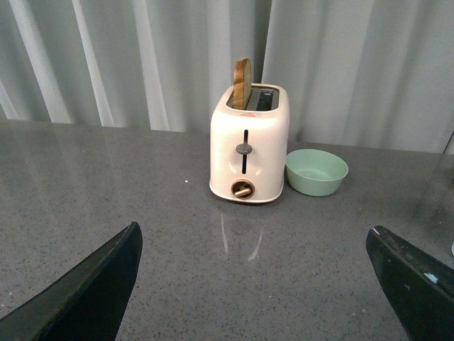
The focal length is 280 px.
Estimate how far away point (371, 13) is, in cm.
55.3
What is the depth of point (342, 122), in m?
0.691
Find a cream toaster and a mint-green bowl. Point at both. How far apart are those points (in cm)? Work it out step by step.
Cream toaster: at (248, 138), depth ~ 42.7 cm
Mint-green bowl: at (316, 172), depth ~ 59.7 cm
Difference in the image plane ~ 16.3 cm
Depth difference = 59.7 - 42.7 = 17.0 cm
Total distance = sqrt(difference in the image plane**2 + depth difference**2) = sqrt(16.3**2 + 17.0**2) = 23.6 cm
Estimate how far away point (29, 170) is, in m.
0.606
